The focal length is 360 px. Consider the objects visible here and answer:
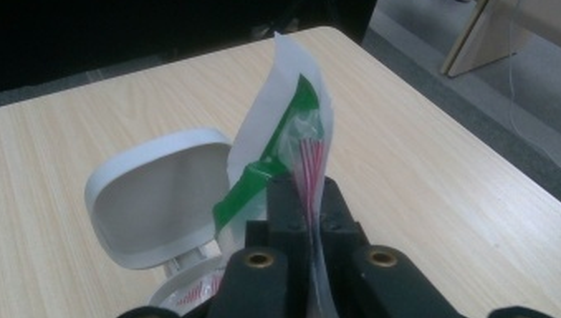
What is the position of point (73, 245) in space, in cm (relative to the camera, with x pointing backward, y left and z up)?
(-29.7, 17.8, -7.5)

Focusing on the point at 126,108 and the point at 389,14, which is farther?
the point at 389,14

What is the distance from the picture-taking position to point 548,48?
195.3cm

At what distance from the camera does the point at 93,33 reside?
98.2cm

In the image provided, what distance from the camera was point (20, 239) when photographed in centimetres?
29.4

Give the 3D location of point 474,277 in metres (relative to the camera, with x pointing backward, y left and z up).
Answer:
(-0.328, -0.175, -0.108)

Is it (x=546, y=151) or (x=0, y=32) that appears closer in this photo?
(x=0, y=32)

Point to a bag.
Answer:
(292, 151)

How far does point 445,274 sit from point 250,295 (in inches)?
12.58

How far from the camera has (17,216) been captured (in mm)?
308

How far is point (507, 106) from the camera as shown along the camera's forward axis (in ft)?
5.148

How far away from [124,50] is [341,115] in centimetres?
87.5

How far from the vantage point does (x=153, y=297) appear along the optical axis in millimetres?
178

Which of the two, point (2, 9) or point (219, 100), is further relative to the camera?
point (2, 9)

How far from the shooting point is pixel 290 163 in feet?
0.375

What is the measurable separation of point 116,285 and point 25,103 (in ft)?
0.851

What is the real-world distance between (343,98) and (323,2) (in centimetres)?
102.9

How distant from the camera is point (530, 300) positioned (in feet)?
1.052
